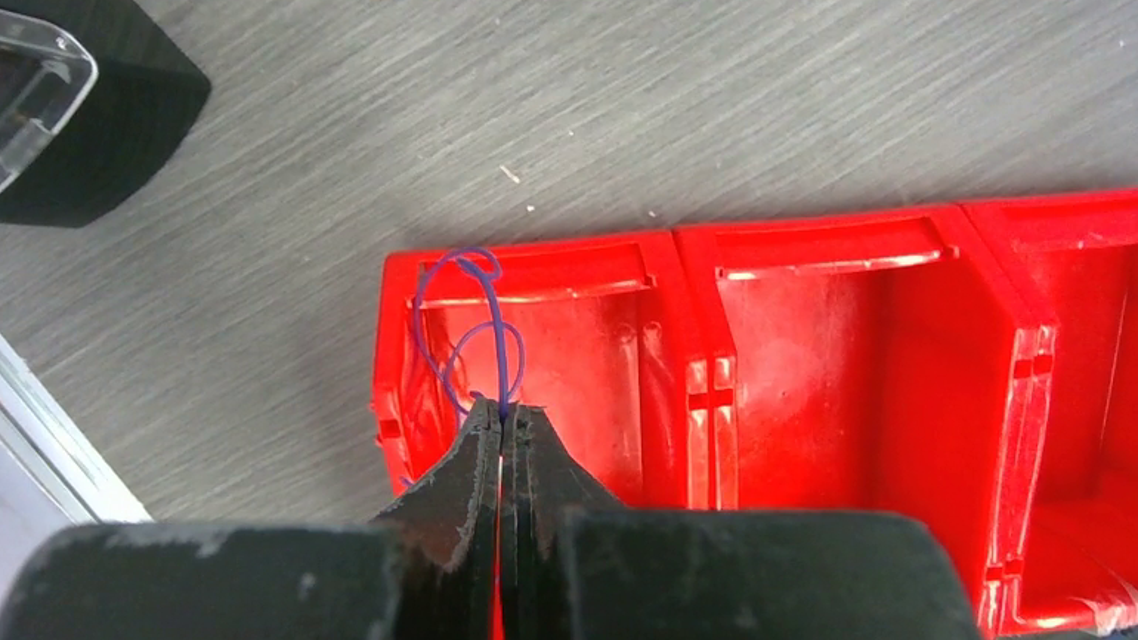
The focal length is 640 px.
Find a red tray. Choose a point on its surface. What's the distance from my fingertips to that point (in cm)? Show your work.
Where the fingertips would meet: at (509, 412), depth ≈ 14.9 cm
Red tray: at (1069, 243), depth ≈ 25.9 cm
Forward = object depth - fingertip depth = 25.9 - 14.9 = 11.0 cm
Right of the fingertips ≈ 22.7 cm
Down from the fingertips ≈ -5.5 cm
Distance = sqrt(forward^2 + right^2 + down^2) = sqrt(11.0^2 + 22.7^2 + (-5.5)^2) = 25.8 cm
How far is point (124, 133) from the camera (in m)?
0.242
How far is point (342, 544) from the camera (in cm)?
3.3
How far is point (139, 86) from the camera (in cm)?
23.1
